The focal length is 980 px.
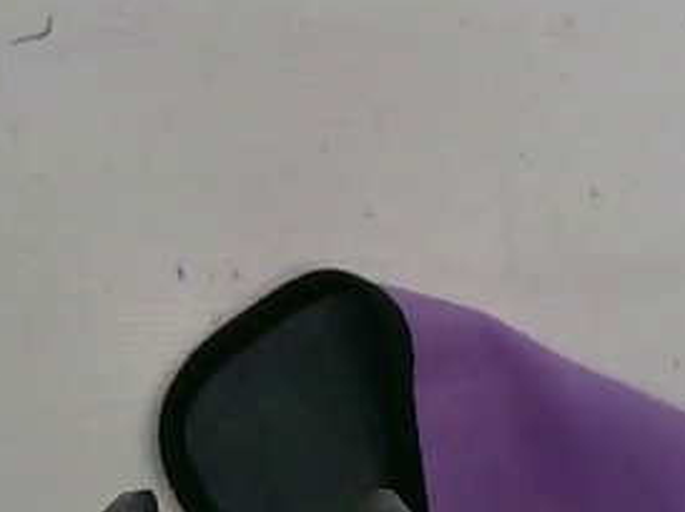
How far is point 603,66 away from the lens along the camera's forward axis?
38.5 centimetres

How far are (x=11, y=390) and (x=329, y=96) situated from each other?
0.147 meters

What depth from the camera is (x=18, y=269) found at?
0.304 m

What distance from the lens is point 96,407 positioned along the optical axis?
0.302m

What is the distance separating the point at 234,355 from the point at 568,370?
0.116m

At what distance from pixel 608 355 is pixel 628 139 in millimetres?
84

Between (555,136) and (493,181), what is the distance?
3.3 cm

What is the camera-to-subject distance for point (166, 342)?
31.3cm

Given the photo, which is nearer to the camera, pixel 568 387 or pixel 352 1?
pixel 568 387

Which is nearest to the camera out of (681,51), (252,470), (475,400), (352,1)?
(252,470)

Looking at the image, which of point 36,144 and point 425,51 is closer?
point 36,144

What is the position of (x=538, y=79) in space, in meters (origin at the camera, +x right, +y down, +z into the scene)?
(0.073, -0.066, 0.375)

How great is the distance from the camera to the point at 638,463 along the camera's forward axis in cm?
33.0

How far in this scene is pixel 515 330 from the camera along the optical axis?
13.80 inches

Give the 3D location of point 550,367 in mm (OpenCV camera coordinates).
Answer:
(72, 39, 338)

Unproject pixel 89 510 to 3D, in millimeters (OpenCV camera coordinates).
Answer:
(-79, 79, 295)

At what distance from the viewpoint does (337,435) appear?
0.322 meters

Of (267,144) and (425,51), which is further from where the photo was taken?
(425,51)

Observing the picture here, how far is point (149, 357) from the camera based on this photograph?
0.310 meters

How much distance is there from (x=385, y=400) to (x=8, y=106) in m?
0.155

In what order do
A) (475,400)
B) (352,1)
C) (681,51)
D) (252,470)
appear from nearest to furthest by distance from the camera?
(252,470)
(475,400)
(352,1)
(681,51)

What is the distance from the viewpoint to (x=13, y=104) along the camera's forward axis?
0.314 metres

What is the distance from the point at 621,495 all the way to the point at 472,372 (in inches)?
2.56
